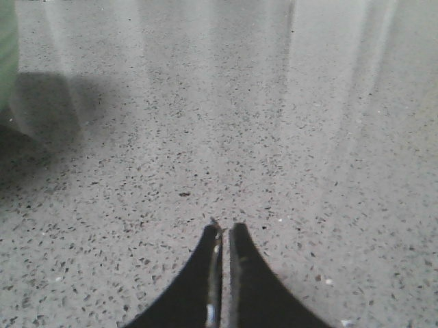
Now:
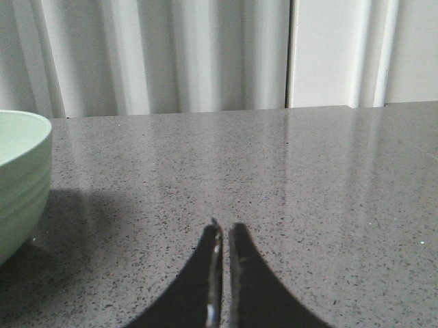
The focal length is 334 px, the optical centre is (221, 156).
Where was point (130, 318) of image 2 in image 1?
[118, 194]
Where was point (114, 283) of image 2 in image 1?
[100, 162]
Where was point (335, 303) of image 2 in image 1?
[336, 184]
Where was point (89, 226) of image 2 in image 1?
[72, 108]
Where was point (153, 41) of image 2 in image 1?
out of view
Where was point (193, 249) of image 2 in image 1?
[186, 133]
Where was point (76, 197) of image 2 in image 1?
[56, 79]
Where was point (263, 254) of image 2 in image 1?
[261, 139]
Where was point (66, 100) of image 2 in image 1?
out of view
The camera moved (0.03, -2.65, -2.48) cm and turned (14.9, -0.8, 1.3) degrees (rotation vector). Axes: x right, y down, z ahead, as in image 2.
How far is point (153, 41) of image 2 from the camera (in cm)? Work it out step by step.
Match in image 1: out of view, so can't triangulate
Depth by eye ≈ 62.2 cm
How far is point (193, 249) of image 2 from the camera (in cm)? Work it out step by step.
Match in image 1: (186, 133)
Lens distortion: small
Without the rotation = (186, 133) rotated by (-14.9, 0.8, -1.3) degrees = (191, 221)
Disparity in y = 221 - 249 = -28 px
Pixels from centre = 221 - 156 = 65 px
Depth = (focal length × move down - pixels from centre × move ahead) / disparity = (334 × (-2.65) - 65 × (-2.48)) / (-28) = (-885.1 - (-161.2)) / (-28) = -723.9 / (-28) = 25.9 cm
